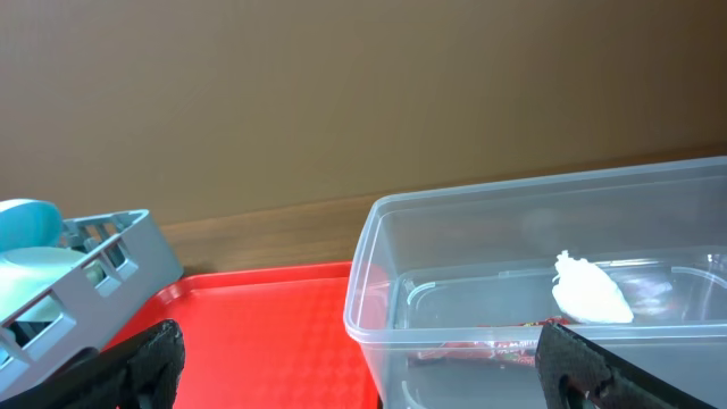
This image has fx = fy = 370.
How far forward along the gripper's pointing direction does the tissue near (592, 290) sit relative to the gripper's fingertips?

6.4 in.

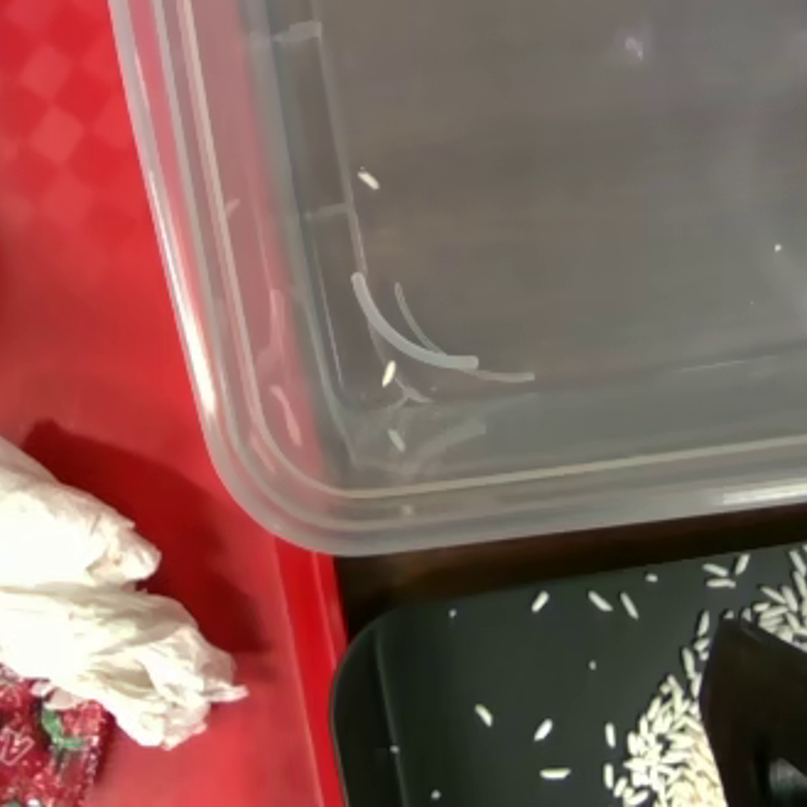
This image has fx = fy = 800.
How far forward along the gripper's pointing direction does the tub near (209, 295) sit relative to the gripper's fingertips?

1.3 in.

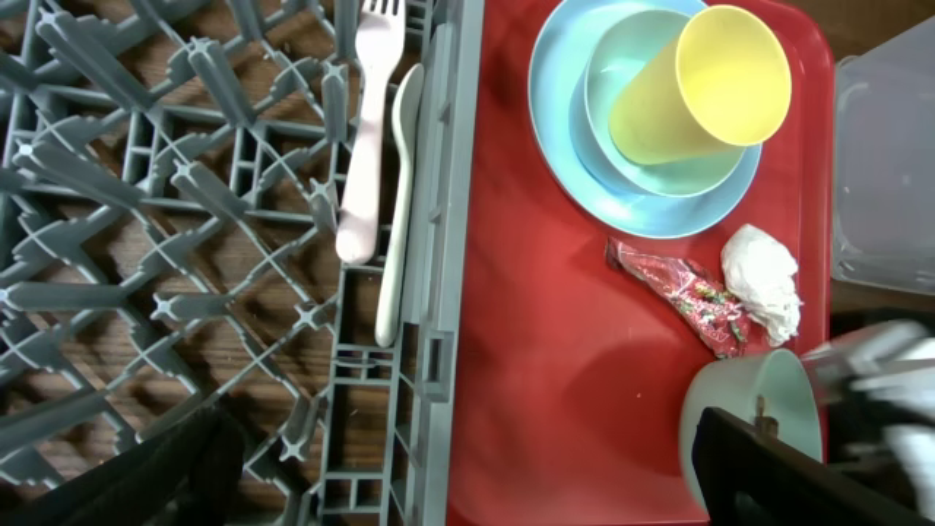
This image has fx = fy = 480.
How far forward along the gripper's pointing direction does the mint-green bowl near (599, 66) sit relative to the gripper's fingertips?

10.1 in.

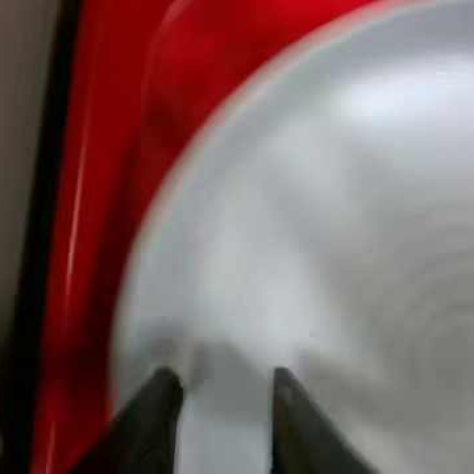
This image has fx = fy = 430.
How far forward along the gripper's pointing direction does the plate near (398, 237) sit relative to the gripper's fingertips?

1.4 in.

